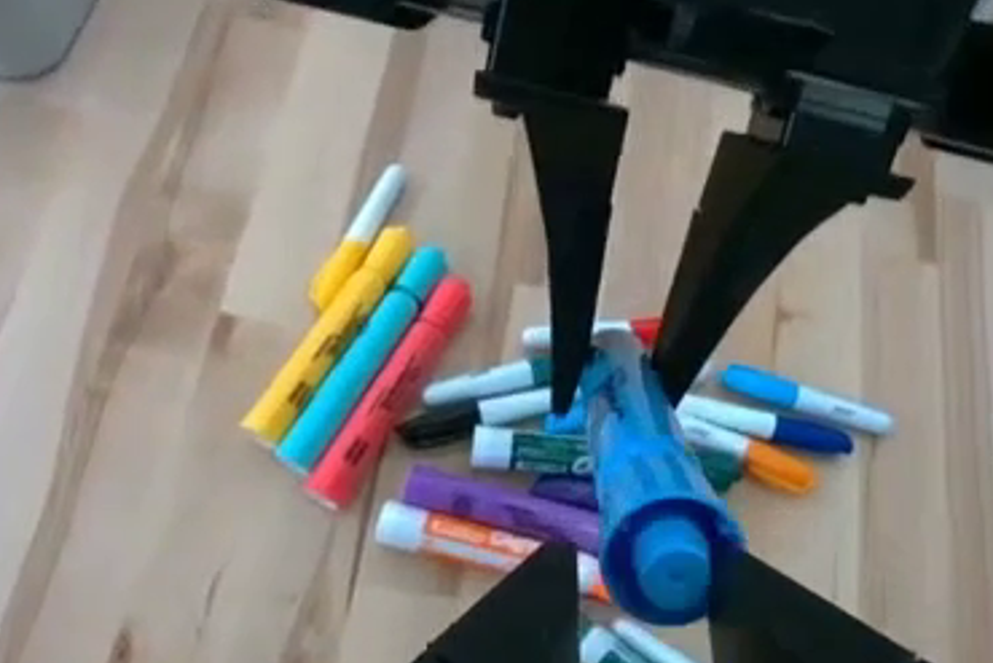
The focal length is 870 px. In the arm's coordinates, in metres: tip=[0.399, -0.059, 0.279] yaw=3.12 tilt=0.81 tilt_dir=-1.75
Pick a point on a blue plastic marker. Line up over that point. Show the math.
Blue plastic marker: at (307, 438)
Going straight down, the gripper lands at: (643, 583)
Offset right in the image ≈ -0.080 m
Offset up in the image ≈ 0.124 m
Image right, in the arm's axes = (cos(yaw), sin(yaw)) = (cos(3.12), sin(3.12)) = (-1.000, 0.022)
Image up, in the arm's axes = (-sin(yaw), cos(yaw)) = (-0.022, -1.000)
Move = offset right × image right + offset up × image up = -0.080 × (-1.000, 0.022) + 0.124 × (-0.022, -1.000) = (0.077, -0.126) m
New position = tip + move = (0.399, -0.059) + (0.077, -0.126) = (0.476, -0.185) m
Distance to move = √(0.077² + (-0.126)²) = 0.148 m
Already lined up (within 0.02 m)? 0.148 ≥ 0.02, so no
